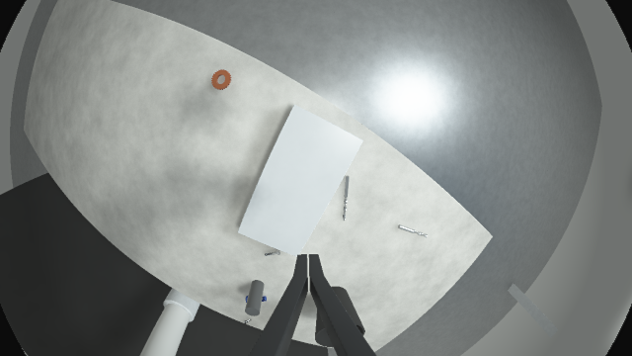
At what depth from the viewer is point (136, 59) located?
240mm

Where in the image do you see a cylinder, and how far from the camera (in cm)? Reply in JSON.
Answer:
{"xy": [255, 298], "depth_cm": 33.3}

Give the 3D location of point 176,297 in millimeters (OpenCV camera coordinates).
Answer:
(-348, 297, 388)

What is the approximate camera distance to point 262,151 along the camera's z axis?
1.014 feet

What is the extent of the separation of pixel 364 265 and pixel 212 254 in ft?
0.98

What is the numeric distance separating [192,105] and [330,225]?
302 millimetres

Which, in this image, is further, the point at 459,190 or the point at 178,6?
the point at 459,190

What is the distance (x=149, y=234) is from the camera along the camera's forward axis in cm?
33.7

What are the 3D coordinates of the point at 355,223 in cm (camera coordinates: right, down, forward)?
(6.9, 7.9, 35.6)

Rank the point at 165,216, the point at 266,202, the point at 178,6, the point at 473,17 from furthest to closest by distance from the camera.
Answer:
the point at 473,17 > the point at 178,6 > the point at 165,216 > the point at 266,202

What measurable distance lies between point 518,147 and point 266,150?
1.98 m

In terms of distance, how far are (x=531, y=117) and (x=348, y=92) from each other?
1737 millimetres

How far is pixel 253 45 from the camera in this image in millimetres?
901

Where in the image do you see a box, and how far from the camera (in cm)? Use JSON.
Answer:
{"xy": [298, 181], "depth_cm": 30.0}

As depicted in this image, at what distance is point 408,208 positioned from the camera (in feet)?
1.17

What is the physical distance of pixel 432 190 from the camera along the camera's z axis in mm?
349

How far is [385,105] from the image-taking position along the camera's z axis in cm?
103.7

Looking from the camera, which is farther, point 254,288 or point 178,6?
point 178,6

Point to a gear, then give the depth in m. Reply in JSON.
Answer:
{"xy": [224, 83], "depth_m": 0.268}

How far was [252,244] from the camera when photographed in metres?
0.35
